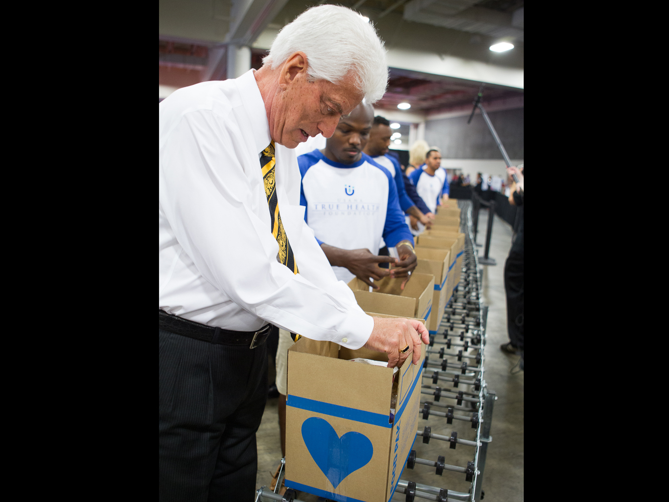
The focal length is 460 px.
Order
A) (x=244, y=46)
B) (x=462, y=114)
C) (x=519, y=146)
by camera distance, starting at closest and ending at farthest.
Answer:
(x=244, y=46) < (x=519, y=146) < (x=462, y=114)

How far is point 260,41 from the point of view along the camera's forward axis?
6.85 m

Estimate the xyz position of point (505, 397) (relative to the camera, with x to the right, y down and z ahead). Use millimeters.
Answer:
(1139, 978, 3062)

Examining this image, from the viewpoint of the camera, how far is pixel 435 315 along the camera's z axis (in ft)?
7.13

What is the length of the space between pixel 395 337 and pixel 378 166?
1.45m

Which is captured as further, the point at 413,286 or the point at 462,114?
the point at 462,114

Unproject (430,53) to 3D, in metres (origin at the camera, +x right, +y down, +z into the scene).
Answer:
(1.72, -3.55, 8.25)

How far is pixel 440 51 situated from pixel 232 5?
22.4 feet

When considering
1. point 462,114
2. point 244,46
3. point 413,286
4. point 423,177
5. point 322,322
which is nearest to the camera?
point 322,322

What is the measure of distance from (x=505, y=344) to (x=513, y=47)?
695 centimetres

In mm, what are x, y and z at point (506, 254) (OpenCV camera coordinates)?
(3106, 67, 8282)

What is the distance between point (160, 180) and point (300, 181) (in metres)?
0.45

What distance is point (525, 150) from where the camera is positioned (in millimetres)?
910

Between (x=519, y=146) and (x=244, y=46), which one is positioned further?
(x=519, y=146)

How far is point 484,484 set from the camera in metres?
2.22

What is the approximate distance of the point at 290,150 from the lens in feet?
3.81

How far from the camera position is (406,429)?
115cm

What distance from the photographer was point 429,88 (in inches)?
576

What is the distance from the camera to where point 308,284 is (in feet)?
2.85

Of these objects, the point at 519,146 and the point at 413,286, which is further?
the point at 519,146

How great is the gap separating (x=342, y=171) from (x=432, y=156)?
11.4 ft

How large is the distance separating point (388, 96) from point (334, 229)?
603 inches

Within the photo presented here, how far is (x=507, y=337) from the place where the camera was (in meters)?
4.25
